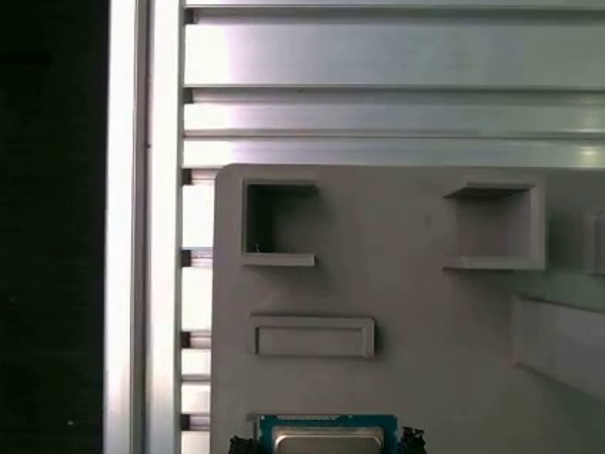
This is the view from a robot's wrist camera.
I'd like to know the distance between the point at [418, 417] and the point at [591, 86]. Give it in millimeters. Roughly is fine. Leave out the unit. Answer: 182
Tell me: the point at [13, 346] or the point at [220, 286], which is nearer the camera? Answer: point at [220, 286]
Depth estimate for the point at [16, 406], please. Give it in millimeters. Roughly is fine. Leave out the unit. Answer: 1092
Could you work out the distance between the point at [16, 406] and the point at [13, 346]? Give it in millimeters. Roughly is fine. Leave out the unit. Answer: 118
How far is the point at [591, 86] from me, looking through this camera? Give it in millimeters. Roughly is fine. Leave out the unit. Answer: 278
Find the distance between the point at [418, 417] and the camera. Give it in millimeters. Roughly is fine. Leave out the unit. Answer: 264
